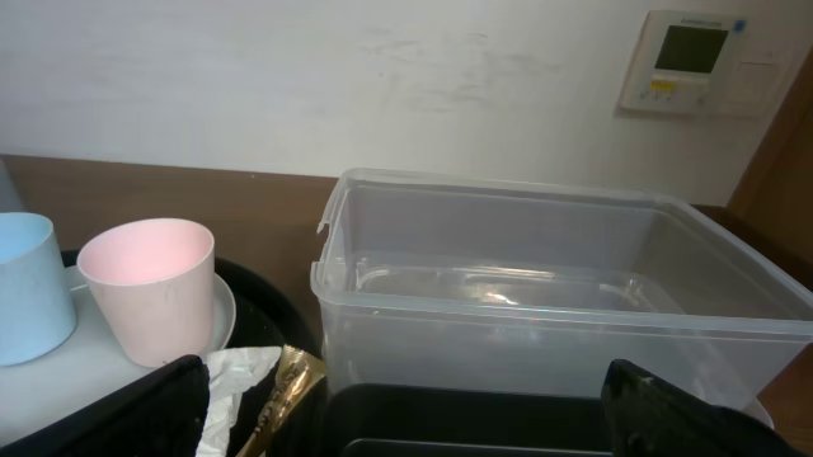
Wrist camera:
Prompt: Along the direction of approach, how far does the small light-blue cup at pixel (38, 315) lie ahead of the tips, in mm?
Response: About 149 millimetres.

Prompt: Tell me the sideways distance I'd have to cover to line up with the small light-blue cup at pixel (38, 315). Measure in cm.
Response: Left: 24.3 centimetres.

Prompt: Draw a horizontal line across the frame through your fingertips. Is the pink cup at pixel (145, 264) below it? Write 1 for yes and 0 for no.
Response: 0.

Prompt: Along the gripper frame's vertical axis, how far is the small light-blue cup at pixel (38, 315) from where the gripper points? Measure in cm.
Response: Down: 9.5 centimetres.

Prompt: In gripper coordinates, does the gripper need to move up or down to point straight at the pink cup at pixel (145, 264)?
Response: Down.

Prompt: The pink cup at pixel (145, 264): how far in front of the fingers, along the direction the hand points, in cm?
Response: About 18.4 centimetres.

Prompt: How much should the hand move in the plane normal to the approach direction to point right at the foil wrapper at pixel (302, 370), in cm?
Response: Left: 6.0 centimetres / down: 10.8 centimetres.

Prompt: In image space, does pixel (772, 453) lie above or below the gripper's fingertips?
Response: Below.

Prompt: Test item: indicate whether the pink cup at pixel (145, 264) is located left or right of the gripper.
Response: Left.

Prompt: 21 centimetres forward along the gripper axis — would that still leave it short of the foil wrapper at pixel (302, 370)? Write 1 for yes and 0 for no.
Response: 0

